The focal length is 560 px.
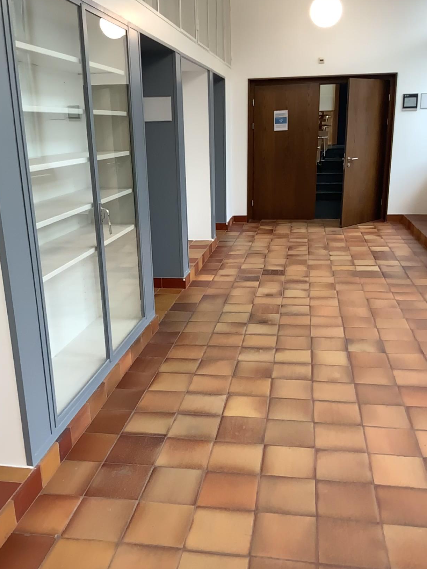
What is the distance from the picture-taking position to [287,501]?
2.33 m

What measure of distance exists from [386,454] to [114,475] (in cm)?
129

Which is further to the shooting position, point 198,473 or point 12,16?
point 12,16

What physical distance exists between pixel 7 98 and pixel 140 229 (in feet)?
6.15

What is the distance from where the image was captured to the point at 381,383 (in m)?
3.40

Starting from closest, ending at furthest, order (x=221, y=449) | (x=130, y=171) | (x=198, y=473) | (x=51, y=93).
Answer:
1. (x=198, y=473)
2. (x=221, y=449)
3. (x=51, y=93)
4. (x=130, y=171)

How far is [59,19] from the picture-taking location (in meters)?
3.23

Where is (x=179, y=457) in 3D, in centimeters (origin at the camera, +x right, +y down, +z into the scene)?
(-16, 83, 266)

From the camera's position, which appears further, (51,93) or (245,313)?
(245,313)

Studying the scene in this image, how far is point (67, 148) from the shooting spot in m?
3.37

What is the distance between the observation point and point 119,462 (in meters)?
2.61

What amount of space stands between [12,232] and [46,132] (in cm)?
135

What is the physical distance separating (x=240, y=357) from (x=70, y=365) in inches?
46.6

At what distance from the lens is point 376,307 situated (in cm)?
478

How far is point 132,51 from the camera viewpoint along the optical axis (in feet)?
11.8

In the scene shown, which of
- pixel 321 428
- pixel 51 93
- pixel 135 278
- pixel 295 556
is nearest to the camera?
pixel 295 556

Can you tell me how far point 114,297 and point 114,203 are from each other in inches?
29.5

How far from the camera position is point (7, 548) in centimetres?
208

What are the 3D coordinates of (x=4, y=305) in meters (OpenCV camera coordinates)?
(-0.84, 0.08, 2.21)

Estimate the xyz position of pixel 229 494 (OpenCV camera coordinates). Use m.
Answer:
(0.07, 0.90, 2.38)

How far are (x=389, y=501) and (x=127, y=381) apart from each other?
1752mm

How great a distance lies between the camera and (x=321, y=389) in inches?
131
